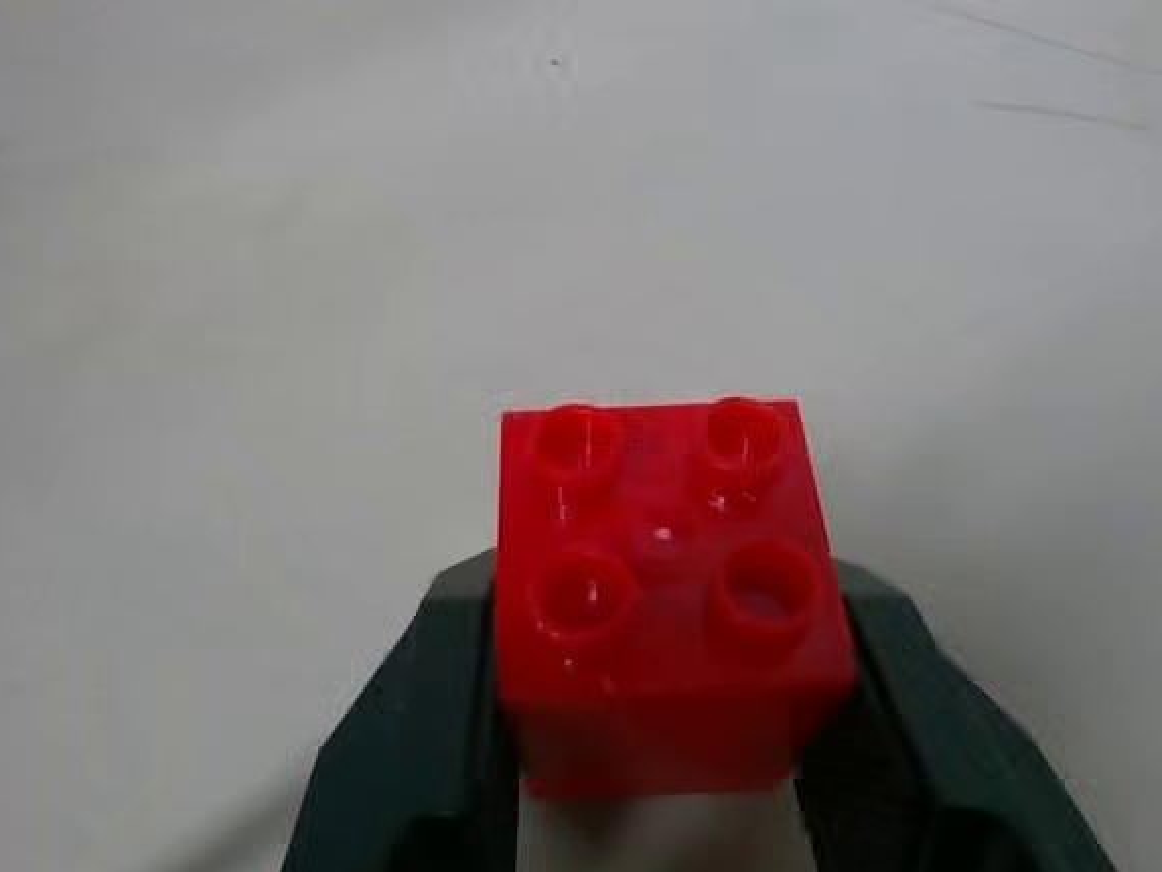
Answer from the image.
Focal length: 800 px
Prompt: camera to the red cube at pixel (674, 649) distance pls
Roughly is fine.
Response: 67 millimetres

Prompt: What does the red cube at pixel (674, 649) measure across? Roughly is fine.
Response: 30 millimetres

